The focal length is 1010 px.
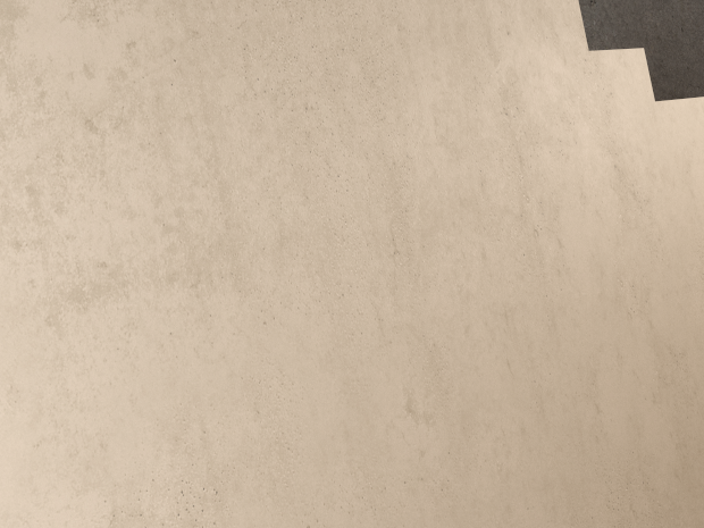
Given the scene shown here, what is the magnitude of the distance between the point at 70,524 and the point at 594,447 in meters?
1.48

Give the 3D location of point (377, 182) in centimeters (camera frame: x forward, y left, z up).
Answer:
(264, -7, 22)

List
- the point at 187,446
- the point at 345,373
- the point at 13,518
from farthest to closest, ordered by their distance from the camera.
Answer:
1. the point at 345,373
2. the point at 187,446
3. the point at 13,518

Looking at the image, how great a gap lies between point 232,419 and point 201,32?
0.93 meters

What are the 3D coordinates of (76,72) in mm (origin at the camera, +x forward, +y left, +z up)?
(2275, 617, 431)

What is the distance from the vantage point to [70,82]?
2267mm

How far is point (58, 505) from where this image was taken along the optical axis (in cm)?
217

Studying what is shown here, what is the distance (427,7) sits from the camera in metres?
2.78

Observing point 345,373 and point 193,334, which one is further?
point 345,373

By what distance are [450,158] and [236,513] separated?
109 cm

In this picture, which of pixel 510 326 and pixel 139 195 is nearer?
pixel 139 195

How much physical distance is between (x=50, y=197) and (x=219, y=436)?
25.9 inches

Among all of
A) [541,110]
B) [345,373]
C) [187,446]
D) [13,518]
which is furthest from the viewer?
[541,110]

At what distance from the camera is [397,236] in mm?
2654

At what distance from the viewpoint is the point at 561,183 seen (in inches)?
117

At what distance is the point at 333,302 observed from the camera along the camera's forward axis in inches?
99.9

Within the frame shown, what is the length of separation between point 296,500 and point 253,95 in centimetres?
98

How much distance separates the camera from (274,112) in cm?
251

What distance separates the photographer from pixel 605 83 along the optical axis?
3.10m

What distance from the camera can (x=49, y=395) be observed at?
2178 millimetres

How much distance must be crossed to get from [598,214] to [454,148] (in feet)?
1.81

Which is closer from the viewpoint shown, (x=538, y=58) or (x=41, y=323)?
(x=41, y=323)

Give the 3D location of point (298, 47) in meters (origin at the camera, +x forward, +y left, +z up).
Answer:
(2.56, 0.14, 0.56)
